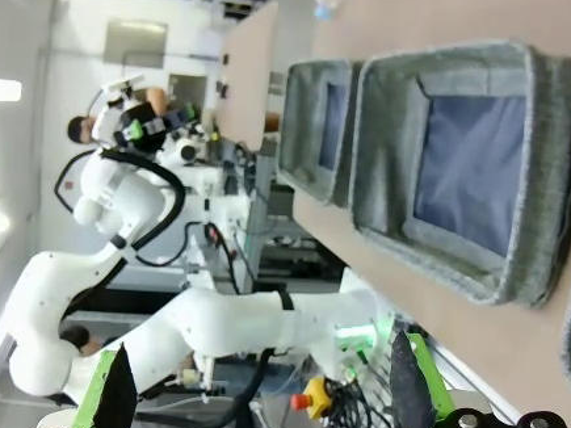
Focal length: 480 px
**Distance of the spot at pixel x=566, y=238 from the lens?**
around 36.5 centimetres

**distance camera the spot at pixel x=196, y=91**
around 602.8 centimetres

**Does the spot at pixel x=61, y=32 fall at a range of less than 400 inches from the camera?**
yes

